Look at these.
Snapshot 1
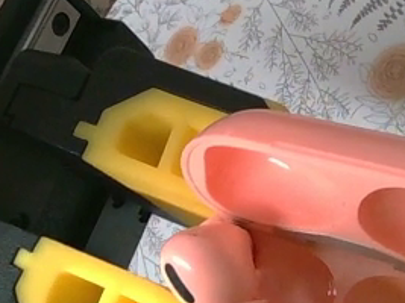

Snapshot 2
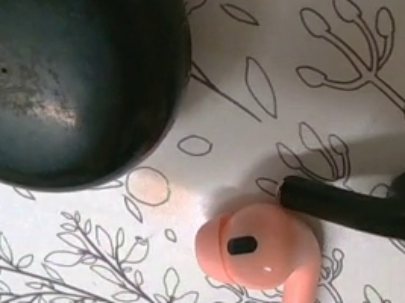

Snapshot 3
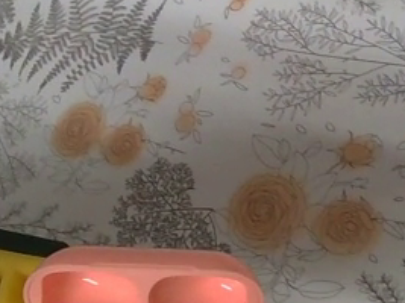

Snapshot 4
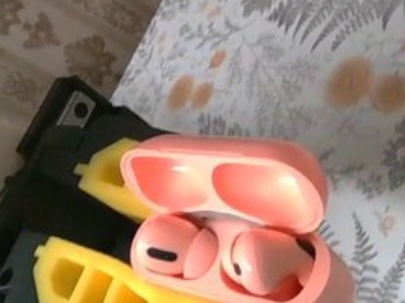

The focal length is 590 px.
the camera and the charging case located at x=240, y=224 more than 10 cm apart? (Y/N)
Y.
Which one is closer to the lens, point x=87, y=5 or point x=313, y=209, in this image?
point x=313, y=209
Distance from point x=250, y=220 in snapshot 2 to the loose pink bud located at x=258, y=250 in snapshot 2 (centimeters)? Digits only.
0.5
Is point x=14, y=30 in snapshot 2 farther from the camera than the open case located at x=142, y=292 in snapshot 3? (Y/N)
N.
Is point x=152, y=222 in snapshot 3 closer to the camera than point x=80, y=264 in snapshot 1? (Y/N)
N.
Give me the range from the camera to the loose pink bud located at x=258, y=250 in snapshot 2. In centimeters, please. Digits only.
10.3
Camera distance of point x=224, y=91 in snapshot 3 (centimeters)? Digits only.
34.3
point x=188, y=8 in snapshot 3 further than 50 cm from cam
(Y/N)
N.
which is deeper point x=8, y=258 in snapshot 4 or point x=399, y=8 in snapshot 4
point x=399, y=8 in snapshot 4
